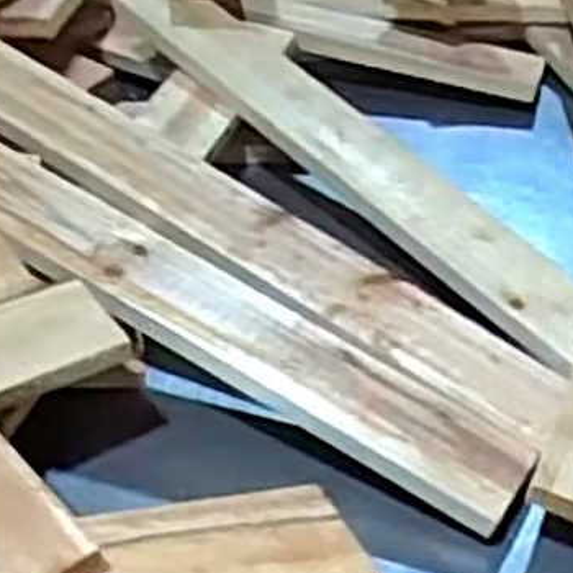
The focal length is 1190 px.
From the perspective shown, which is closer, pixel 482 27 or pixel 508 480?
pixel 508 480

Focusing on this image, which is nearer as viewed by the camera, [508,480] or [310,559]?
[310,559]

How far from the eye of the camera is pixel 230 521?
0.553 m

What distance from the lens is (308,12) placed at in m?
0.964

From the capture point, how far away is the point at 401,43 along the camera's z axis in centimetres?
94.8

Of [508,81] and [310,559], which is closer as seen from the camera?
[310,559]

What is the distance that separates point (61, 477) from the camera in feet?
2.154

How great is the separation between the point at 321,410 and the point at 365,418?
0.024 m

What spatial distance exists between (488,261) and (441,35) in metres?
0.282

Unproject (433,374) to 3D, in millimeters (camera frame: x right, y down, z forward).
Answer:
(83, 50, 669)

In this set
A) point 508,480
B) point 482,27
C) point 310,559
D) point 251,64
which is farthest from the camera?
point 482,27

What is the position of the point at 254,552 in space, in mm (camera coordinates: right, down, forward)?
(-15, 123, 543)

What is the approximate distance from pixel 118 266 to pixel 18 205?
7.1 cm

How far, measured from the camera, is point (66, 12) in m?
0.882

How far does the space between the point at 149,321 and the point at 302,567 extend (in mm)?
183

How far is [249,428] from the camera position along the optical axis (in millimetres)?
685

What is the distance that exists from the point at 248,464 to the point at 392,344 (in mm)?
107

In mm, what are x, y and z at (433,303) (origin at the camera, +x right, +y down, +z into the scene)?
(88, 10, 707)

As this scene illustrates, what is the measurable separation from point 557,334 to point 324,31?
14.10 inches

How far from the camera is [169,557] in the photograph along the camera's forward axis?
534 mm

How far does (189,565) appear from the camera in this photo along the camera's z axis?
532mm

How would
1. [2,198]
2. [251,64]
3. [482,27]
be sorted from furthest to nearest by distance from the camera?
[482,27] → [251,64] → [2,198]

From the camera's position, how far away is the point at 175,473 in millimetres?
668
